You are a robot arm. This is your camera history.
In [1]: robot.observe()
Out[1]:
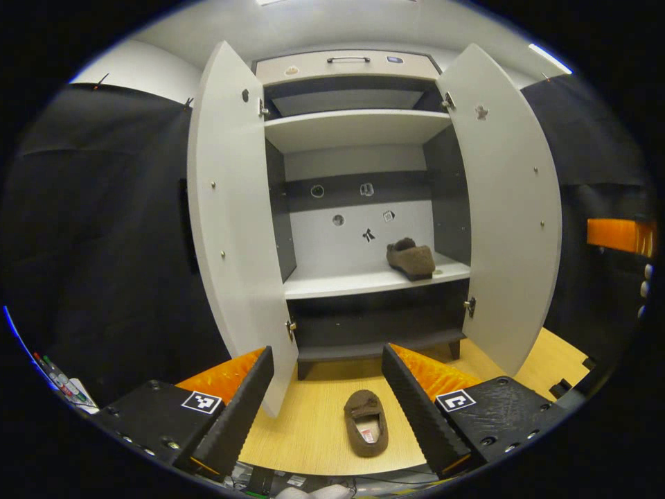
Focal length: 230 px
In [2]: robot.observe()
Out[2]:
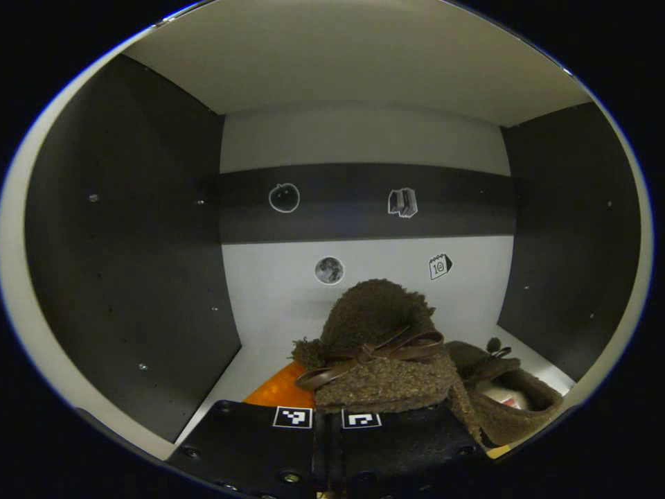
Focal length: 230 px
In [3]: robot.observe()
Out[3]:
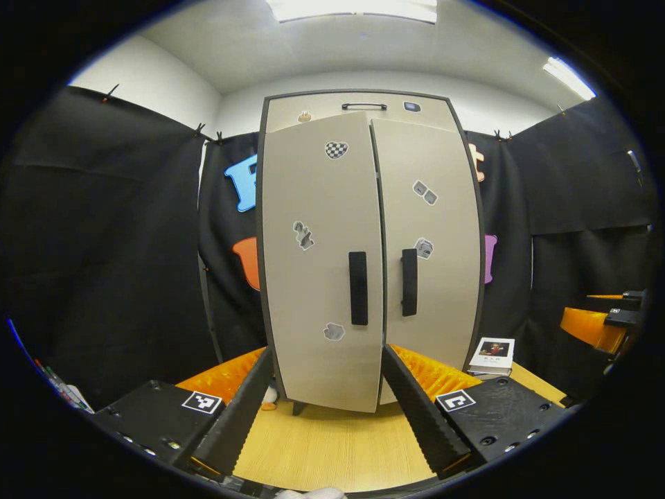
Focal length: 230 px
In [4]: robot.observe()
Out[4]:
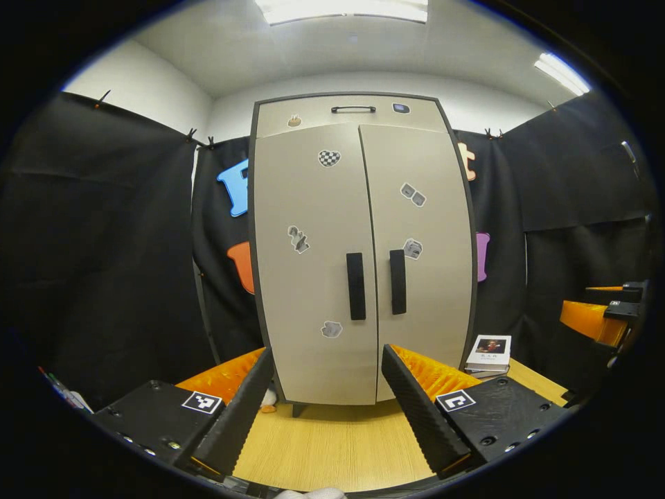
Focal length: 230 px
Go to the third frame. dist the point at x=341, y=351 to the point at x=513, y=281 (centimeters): 112.6
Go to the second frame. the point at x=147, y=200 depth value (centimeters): 14.3
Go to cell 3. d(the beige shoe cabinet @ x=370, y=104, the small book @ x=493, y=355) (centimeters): 96.5
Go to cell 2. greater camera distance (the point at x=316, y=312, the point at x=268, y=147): point at x=316, y=312
